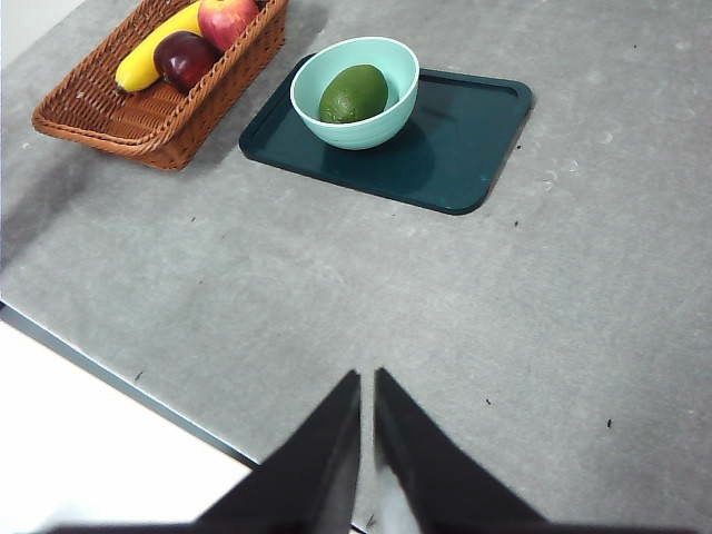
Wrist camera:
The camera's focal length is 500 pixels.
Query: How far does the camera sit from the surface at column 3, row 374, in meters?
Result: Around 0.433m.
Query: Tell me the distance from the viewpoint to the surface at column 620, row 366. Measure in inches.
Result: Roughly 13.1in from the viewpoint.
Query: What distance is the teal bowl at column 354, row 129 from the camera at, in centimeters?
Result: The depth is 42.8cm.
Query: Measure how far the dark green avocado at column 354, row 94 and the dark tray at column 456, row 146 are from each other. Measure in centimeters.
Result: roughly 10.5cm
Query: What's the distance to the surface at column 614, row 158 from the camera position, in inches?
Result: Maybe 16.7in.
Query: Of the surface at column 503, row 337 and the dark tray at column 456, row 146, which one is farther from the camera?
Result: The dark tray at column 456, row 146 is farther.
